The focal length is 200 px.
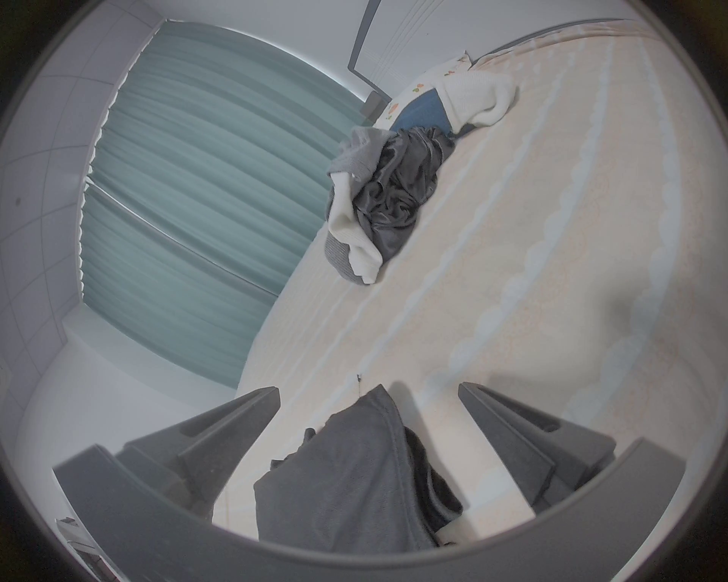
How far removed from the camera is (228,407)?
0.06 metres

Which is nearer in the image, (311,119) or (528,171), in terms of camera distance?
(528,171)

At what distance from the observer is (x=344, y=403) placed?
0.20 m

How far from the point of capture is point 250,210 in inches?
51.57

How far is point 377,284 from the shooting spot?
26.4 cm

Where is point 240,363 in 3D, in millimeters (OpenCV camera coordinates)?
(-1414, 830, 1967)

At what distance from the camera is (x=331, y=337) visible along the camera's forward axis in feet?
0.99

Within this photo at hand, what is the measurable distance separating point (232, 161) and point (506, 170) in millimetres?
1662

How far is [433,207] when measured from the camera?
0.788ft

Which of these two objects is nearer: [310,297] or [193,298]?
[310,297]

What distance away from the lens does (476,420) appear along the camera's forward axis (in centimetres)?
7.2

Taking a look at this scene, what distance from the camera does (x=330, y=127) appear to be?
1162mm

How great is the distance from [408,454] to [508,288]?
127mm

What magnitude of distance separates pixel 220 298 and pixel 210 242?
528mm

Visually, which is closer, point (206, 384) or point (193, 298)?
point (193, 298)

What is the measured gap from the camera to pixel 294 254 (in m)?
1.56

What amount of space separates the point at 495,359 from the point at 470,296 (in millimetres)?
52

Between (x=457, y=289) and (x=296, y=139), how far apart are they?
1.57 m

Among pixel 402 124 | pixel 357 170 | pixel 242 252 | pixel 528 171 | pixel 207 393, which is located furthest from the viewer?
pixel 207 393

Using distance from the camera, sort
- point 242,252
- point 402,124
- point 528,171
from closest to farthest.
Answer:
point 528,171
point 402,124
point 242,252

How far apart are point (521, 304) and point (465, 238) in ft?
0.29

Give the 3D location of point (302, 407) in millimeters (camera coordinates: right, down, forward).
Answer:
(-95, 180, 273)

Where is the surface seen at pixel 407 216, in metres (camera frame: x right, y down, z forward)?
(0.056, -0.097, 0.243)
